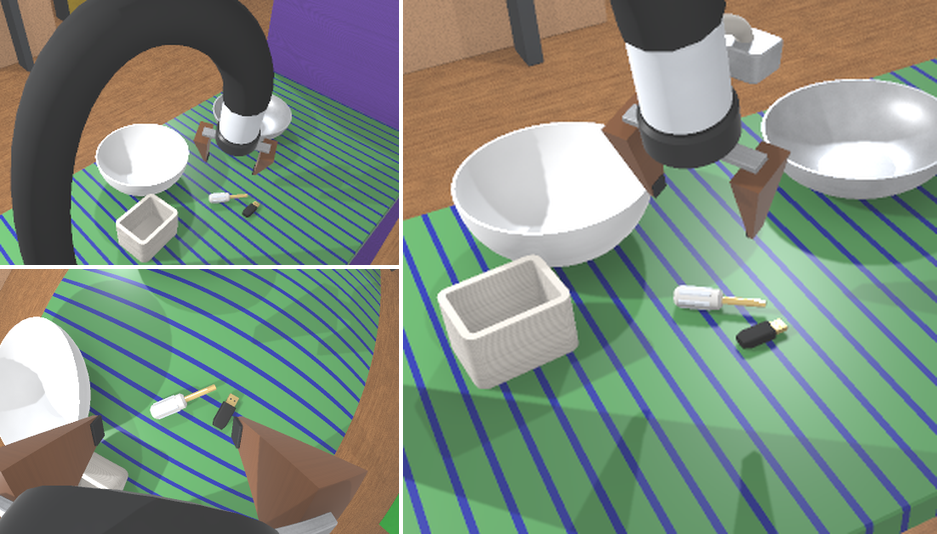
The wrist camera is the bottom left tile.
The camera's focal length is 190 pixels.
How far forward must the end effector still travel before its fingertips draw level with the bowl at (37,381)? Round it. About 13 centimeters along the axis.
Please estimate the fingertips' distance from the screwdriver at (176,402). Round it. 9 centimeters.
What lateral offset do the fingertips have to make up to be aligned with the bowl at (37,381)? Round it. Estimate: 22 centimeters to the left.
